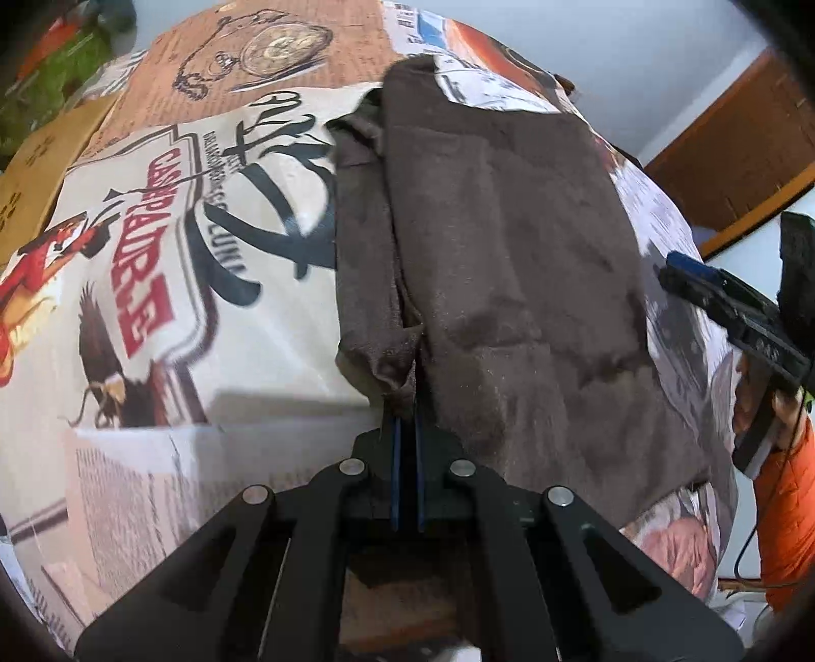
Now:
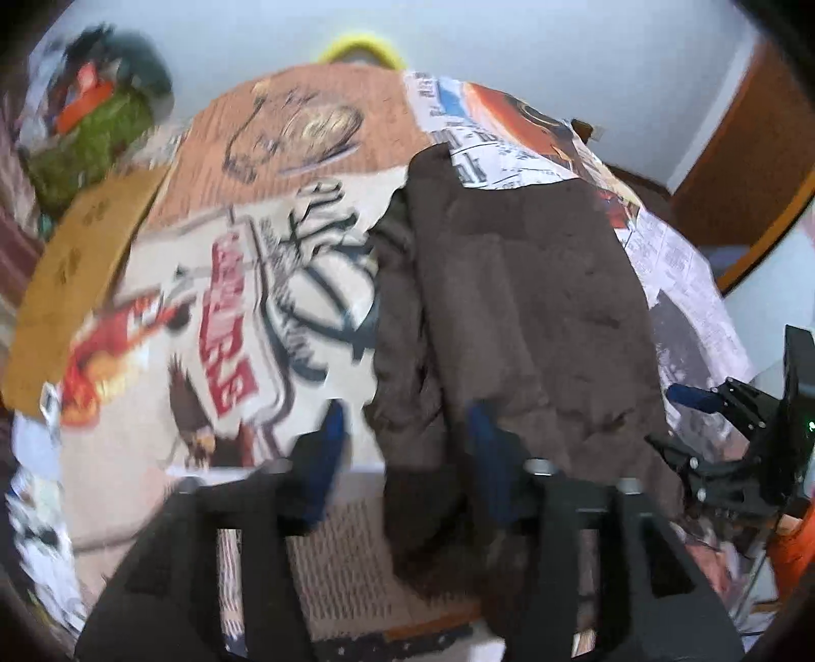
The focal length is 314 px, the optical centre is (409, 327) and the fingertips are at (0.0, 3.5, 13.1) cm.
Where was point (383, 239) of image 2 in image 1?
[347, 133]
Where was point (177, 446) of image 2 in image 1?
[87, 400]
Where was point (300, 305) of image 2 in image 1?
[234, 211]
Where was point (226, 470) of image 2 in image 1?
[139, 429]
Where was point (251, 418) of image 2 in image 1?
[163, 355]
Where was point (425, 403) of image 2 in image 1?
[393, 326]
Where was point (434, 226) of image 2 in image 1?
[410, 125]
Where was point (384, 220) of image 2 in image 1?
[349, 116]
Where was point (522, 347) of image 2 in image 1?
[509, 268]
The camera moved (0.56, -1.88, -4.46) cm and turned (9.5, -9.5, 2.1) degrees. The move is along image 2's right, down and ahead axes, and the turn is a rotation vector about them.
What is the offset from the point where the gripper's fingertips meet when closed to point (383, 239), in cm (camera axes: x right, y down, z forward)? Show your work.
In image 1: (347, 133)
Lens distortion: too large to triangulate
Depth ~ 21.9 cm
Right of the camera ~ -1.8 cm
Down from the camera ~ -6.3 cm
Offset = (right, down, depth) - fingertips = (-1.8, -6.3, 21.9) - (0.0, 3.5, 13.1) = (-1.8, -9.8, 8.8) cm
Between the fingers? no
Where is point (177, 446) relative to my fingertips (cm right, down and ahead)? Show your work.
In image 1: (87, 400)
Lens distortion: too large to triangulate
Depth ~ 15.5 cm
Right of the camera ~ -15.5 cm
Down from the camera ~ 7.9 cm
Offset = (right, down, depth) - fingertips = (-15.5, 7.9, 15.5) - (0.0, 3.5, 13.1) = (-15.5, 4.4, 2.4) cm
Between the fingers? no
